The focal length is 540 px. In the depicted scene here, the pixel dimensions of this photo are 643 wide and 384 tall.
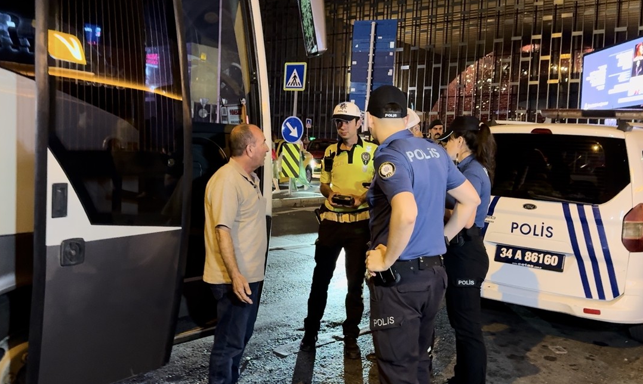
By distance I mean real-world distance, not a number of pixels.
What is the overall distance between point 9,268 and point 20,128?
635 mm

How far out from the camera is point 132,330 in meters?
2.76

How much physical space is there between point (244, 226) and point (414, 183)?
106cm

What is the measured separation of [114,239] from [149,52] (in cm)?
98

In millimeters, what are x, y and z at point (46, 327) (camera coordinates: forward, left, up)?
(2363, 1189, -588)

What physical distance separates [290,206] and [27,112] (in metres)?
10.6

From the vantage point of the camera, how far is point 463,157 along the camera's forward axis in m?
3.39

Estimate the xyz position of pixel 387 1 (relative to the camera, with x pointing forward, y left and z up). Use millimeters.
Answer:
(23226, -2809, 8165)

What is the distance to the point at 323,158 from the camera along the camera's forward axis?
440cm

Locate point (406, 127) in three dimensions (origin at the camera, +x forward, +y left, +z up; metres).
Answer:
(2.68, -0.42, 0.32)

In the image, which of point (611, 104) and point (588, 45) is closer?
point (611, 104)

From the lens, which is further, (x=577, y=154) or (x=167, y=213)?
(x=577, y=154)

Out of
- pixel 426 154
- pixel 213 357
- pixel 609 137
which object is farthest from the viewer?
pixel 609 137

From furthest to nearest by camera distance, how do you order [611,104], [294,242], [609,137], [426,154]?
[611,104] > [294,242] > [609,137] > [426,154]

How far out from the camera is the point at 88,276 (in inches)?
98.0

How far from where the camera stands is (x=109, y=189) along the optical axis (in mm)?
2617

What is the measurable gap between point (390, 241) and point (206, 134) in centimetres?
176

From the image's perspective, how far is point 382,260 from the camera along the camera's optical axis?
2486mm

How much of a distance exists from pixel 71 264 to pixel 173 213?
642 mm

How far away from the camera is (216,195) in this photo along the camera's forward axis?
2926 mm

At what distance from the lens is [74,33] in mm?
2472

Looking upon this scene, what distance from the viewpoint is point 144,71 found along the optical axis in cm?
280
